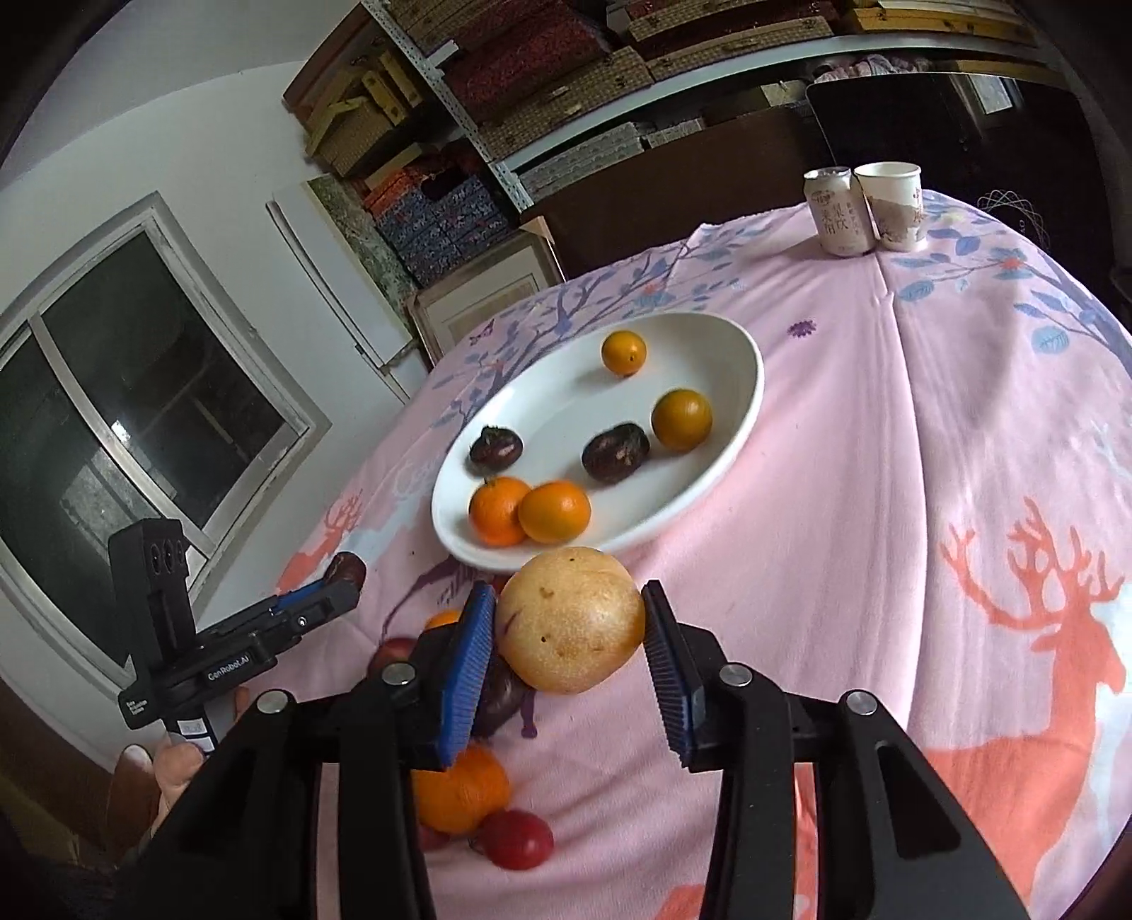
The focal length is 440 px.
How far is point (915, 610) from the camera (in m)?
0.128
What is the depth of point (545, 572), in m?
0.121
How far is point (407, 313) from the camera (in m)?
1.578
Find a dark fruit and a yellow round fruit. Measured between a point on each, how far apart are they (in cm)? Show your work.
Dark fruit: pixel (615, 455), depth ≈ 25.5 cm
Yellow round fruit: pixel (681, 413), depth ≈ 23.9 cm
Gap in the image plane ≈ 4.3 cm
Depth gap = 25.5 − 23.9 = 1.6 cm
Total distance = √(gap in the image plane² + depth gap²) = √(4.3² + 1.6²) = 4.6 cm
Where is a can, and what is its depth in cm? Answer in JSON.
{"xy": [835, 196], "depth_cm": 29.5}
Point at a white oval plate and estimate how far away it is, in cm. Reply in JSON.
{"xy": [564, 400], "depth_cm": 38.3}
